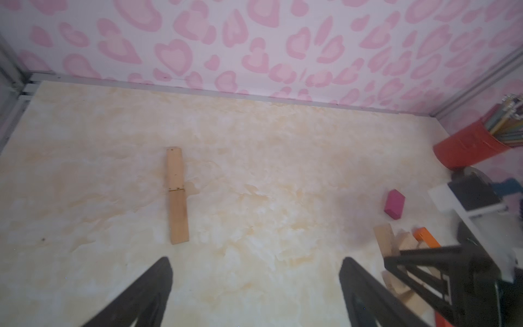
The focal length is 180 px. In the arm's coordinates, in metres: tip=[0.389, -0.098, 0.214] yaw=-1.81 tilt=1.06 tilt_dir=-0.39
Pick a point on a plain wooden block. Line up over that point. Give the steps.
Plain wooden block: pixel (178, 223)
Where the gripper would land: (219, 280)
Gap right in the picture ≈ -0.067 m
Gap up in the picture ≈ 0.069 m
Picture right, in the arm's axes = (cos(yaw), sin(yaw)) = (cos(-1.81), sin(-1.81)) = (-0.237, -0.972)
Picture up, in the arm's axes = (-sin(yaw), cos(yaw)) = (0.972, -0.237)
Move = gap right * picture right + gap up * picture up = -0.067 * (-0.237, -0.972) + 0.069 * (0.972, -0.237) = (0.083, 0.049) m
Target = tip + move = (0.389, -0.098) + (0.083, 0.049) = (0.472, -0.049) m
Length of the move = sqrt(0.083^2 + 0.049^2) = 0.096 m
Lined up before moving (within 0.02 m)? 0.096 >= 0.02, so no
